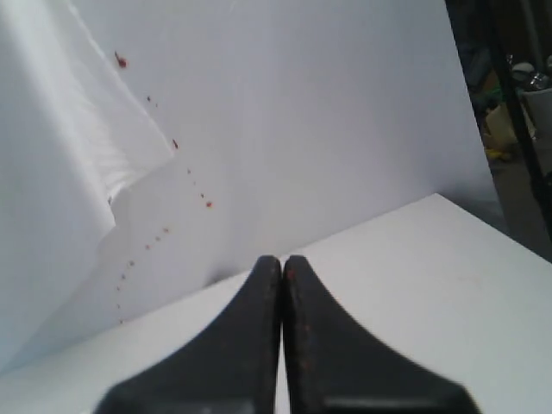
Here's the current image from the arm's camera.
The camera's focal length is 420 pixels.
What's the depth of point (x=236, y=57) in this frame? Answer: 63.9 centimeters.
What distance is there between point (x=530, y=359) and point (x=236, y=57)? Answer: 51.8 centimeters.
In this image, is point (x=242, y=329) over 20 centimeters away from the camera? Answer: No.
